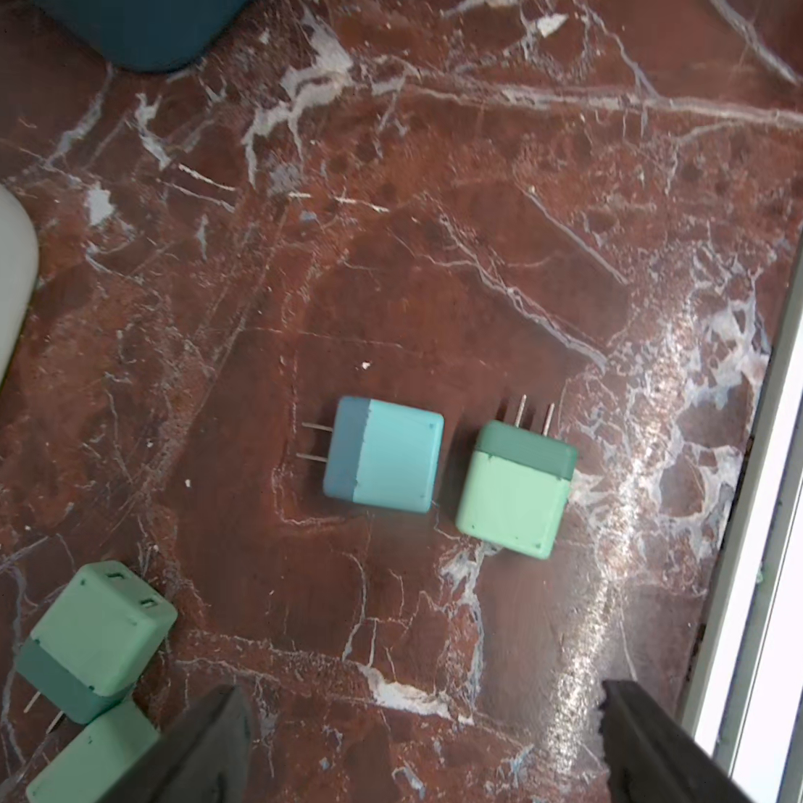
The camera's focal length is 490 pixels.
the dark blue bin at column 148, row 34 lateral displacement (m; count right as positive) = -0.128
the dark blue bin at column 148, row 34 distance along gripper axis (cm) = 21.8
